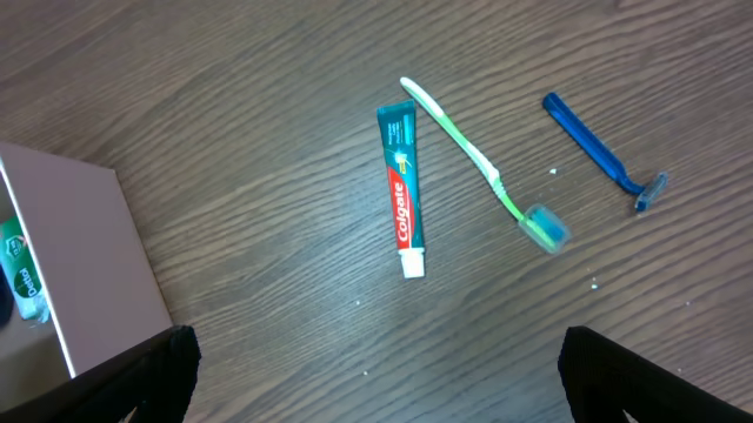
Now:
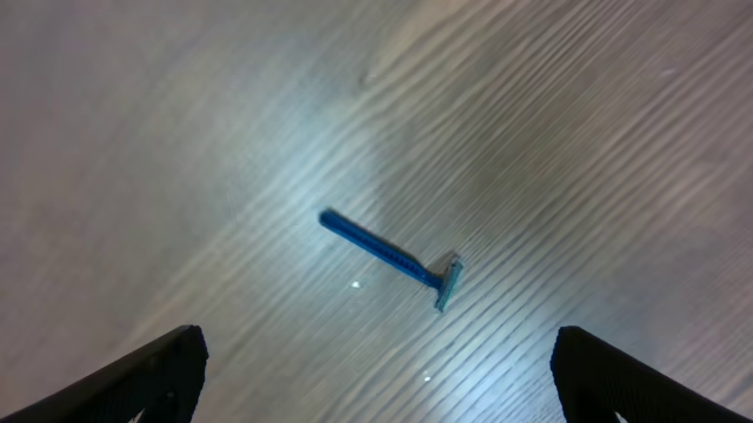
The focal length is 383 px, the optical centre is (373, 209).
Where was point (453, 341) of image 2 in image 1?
[632, 256]
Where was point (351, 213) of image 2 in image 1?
[572, 106]
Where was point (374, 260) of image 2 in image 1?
[580, 154]
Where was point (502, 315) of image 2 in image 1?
[690, 246]
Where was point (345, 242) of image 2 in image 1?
[558, 130]
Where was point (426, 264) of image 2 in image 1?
[628, 173]
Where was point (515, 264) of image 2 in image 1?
[716, 201]
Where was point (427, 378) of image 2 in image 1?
[594, 286]
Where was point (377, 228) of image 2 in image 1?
[591, 126]
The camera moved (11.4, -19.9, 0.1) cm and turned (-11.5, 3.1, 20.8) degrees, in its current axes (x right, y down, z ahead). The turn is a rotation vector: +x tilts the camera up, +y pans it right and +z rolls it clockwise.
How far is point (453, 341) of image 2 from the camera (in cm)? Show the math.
In image 1: (632, 256)
Lens distortion: small
Corrected for the turn = (632, 256) rotated by (11.5, -3.1, -20.8) degrees = (594, 90)
Shift in y = 90 - 341 = -251 px
Pixels from centre = 90 - 209 = -119 px
Depth = (focal length * move down - pixels from centre * move ahead) / shift = (383 * (-19.9) - (-119) * 0.1) / (-251) = (-7621.7 - (-11.9)) / (-251) = -7609.8 / (-251) = 30.3 cm
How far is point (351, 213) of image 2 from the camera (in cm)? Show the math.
In image 1: (572, 106)
Lens distortion: small
Corrected for the turn = (572, 106) rotated by (11.5, -3.1, -20.8) degrees = (498, -45)
Shift in y = -45 - 213 = -258 px
Pixels from centre = -45 - 209 = -254 px
Depth = (focal length * move down - pixels from centre * move ahead) / shift = (383 * (-19.9) - (-254) * 0.1) / (-258) = (-7621.7 - (-25.4)) / (-258) = -7596.3 / (-258) = 29.4 cm
